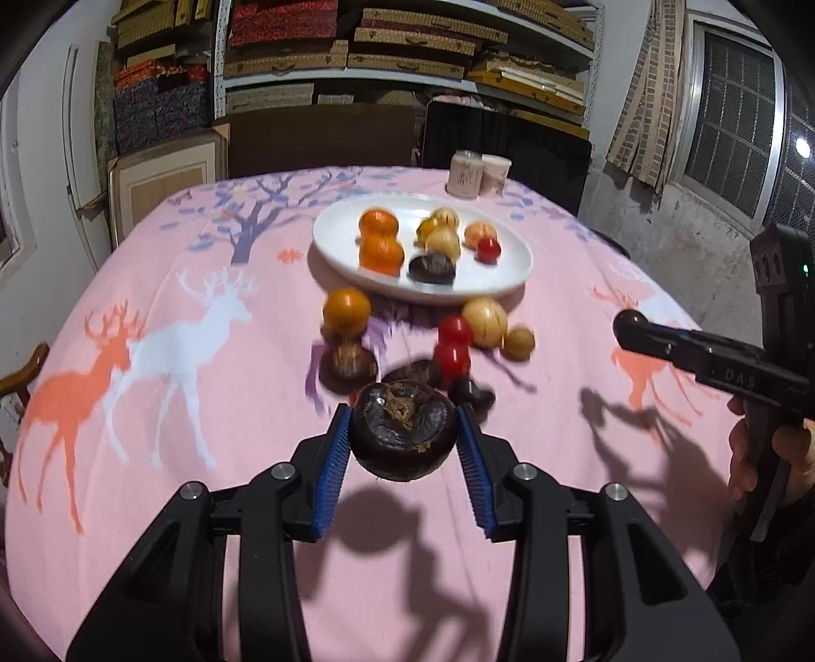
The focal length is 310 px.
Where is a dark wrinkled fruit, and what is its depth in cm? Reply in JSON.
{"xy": [403, 423], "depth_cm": 10.8}
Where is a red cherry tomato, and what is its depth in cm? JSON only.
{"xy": [454, 329], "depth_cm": 24.4}
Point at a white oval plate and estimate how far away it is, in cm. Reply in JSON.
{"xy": [335, 230], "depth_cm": 36.1}
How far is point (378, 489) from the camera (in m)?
0.168
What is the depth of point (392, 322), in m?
0.278
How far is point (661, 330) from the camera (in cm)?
14.9
